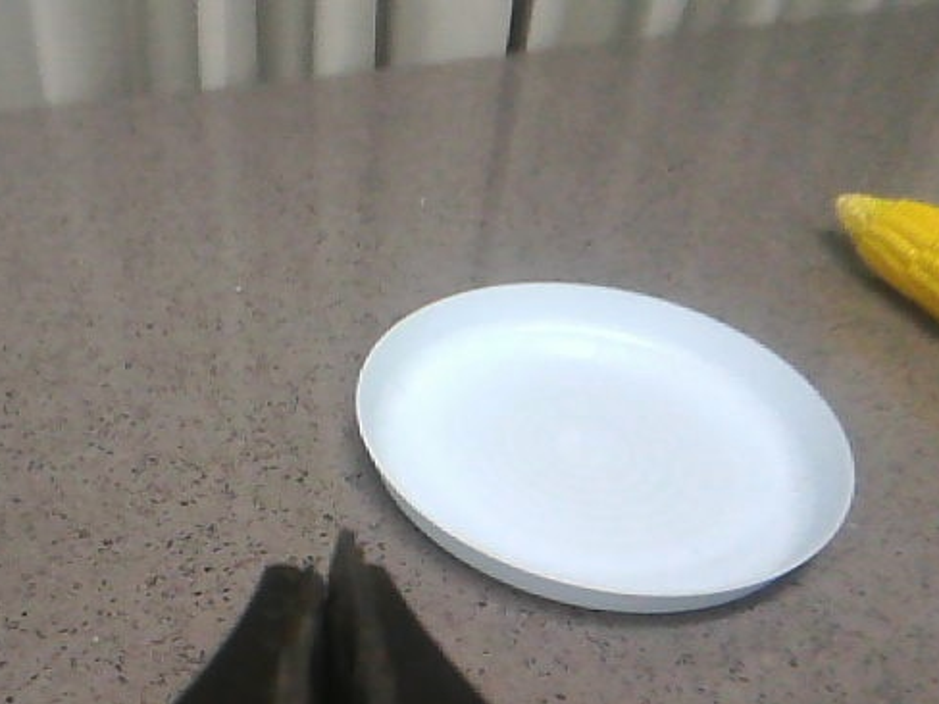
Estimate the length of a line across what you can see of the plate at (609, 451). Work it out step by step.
True size: about 18.0 cm
Edge pixels: (358, 387), (848, 509)
Apparent size = sqrt((848 - 358)^2 + (509 - 387)^2) = 505 px
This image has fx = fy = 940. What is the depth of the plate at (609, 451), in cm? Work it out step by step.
Distance from the camera = focal length * true size / apparent size = 940 * 18.0 / 505 = 33.5 cm
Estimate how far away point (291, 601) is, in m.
0.10
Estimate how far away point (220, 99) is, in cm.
67.1
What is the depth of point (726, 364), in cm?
40.0
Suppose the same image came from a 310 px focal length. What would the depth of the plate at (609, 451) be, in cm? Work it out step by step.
Distance from the camera = focal length * true size / apparent size = 310 * 18.0 / 505 = 11.0 cm
